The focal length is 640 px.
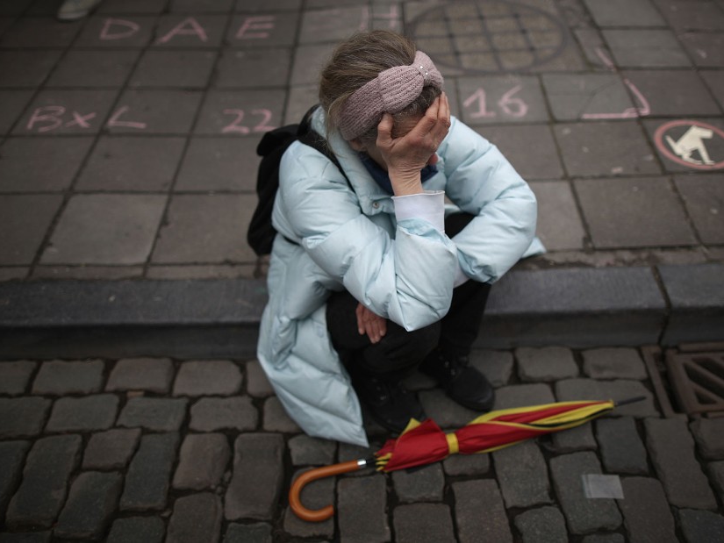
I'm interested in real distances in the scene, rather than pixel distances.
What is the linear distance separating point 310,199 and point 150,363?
4.16 ft

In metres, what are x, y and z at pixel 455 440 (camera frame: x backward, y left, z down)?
(-2.42, -0.35, 0.64)

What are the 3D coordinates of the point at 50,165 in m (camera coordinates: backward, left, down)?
(-3.69, 1.72, -0.59)

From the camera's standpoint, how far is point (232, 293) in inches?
114

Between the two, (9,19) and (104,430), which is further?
(9,19)

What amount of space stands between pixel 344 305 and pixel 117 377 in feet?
3.84

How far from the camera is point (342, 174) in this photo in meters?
2.16

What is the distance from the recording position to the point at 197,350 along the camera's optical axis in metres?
2.90

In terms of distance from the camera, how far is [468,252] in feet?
7.26

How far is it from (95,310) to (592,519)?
7.16ft

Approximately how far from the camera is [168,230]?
3263 millimetres

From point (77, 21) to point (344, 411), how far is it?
13.6ft

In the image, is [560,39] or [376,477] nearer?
[376,477]

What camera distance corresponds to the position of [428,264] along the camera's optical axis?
2002mm

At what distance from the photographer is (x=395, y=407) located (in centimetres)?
256

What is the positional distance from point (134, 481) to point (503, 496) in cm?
136

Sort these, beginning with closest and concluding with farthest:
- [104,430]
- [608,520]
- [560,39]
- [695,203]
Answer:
[608,520]
[104,430]
[695,203]
[560,39]

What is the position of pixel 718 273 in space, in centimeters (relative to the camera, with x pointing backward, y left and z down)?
(-275, -158, 1)

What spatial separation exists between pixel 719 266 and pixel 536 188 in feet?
3.17

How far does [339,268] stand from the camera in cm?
211

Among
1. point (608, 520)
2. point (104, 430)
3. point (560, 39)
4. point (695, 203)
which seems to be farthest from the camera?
point (560, 39)

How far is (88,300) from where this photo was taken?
291cm

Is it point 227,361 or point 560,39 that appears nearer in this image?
point 227,361
